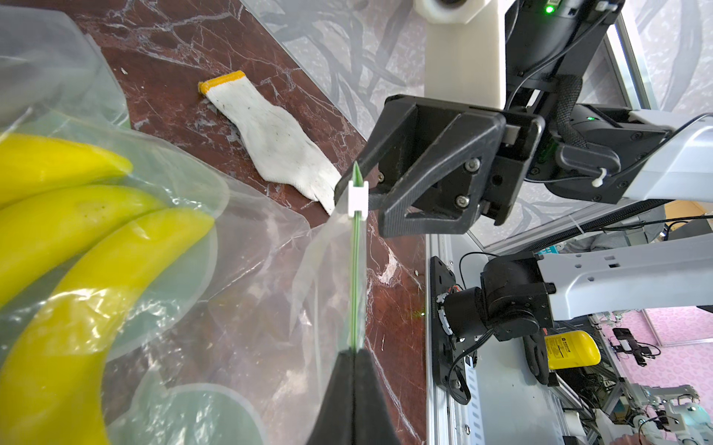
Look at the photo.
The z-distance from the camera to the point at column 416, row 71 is 47.4 centimeters.
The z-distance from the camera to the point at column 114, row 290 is 12.8 centimeters.
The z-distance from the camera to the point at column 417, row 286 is 39.5 centimeters.
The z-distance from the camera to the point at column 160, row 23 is 25.4 centimeters.
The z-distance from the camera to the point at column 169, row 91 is 23.1 centimeters.
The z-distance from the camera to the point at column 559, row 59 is 17.2 centimeters.
